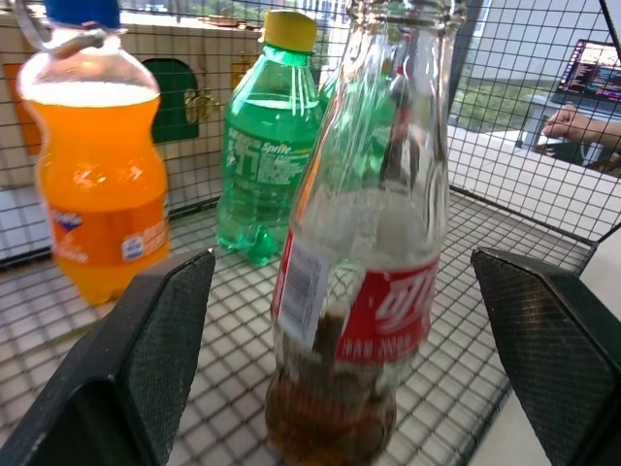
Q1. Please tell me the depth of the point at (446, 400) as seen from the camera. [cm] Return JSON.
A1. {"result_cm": 19.8}

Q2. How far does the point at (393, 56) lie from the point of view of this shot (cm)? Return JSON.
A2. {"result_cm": 9.6}

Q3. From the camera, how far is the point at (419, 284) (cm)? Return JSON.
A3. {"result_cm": 11.0}

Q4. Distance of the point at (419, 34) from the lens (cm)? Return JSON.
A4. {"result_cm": 9.4}

